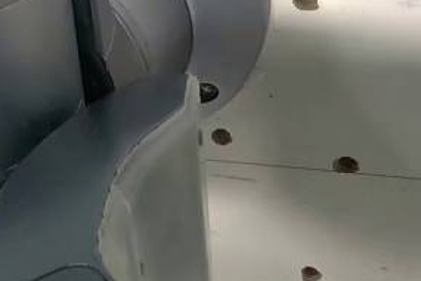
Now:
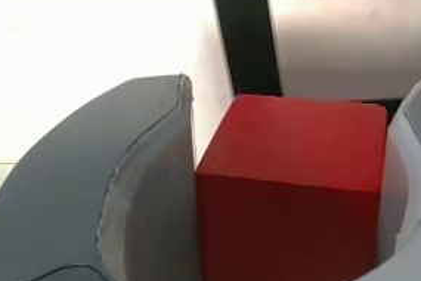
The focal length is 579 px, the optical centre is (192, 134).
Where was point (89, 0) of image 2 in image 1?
out of view
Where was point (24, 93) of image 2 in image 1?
out of view
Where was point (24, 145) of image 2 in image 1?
out of view
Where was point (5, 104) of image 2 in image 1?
out of view
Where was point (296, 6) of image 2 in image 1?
out of view
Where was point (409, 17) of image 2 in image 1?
out of view
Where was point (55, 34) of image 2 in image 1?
out of view
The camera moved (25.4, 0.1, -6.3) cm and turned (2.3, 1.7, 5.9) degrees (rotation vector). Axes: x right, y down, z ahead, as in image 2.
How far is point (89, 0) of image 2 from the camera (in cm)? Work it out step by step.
Same point in image 1: out of view, so can't triangulate
Depth by eye ≈ 20.1 cm
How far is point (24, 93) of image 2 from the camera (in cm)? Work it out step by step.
Same point in image 1: out of view, so can't triangulate
Depth by eye ≈ 23.1 cm
